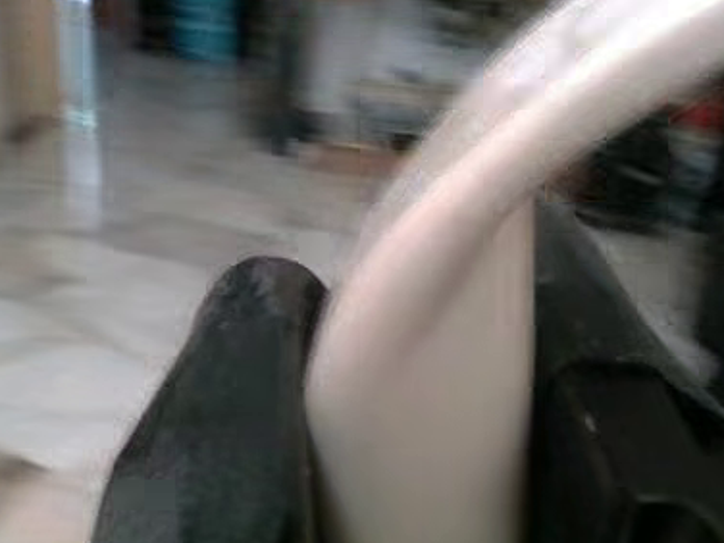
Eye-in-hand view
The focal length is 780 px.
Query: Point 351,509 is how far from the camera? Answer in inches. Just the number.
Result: 2.6
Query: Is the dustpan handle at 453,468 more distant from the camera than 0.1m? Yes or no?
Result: No
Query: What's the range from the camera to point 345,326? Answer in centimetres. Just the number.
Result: 6.1
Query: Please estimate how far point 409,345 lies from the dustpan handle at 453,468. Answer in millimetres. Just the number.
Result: 12
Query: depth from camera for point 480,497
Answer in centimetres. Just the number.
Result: 6.5
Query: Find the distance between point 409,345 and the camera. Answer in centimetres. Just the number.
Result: 5.9
